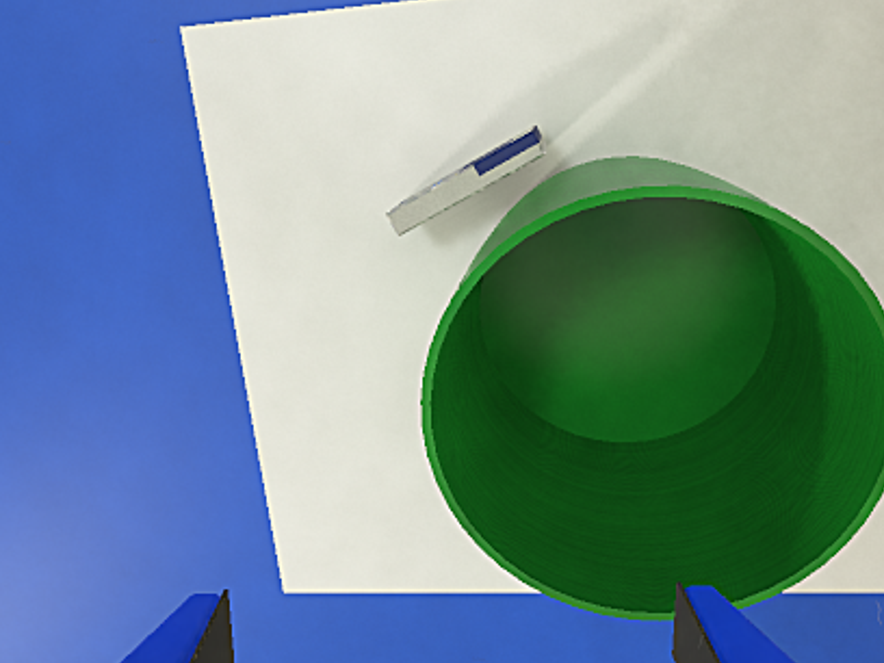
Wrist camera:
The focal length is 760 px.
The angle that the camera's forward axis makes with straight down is 20 deg.
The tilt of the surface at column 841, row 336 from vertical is 1 deg.
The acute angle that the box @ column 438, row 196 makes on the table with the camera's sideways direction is 30 deg.
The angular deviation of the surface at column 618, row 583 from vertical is 0 deg.
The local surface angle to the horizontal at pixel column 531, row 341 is 0 deg.
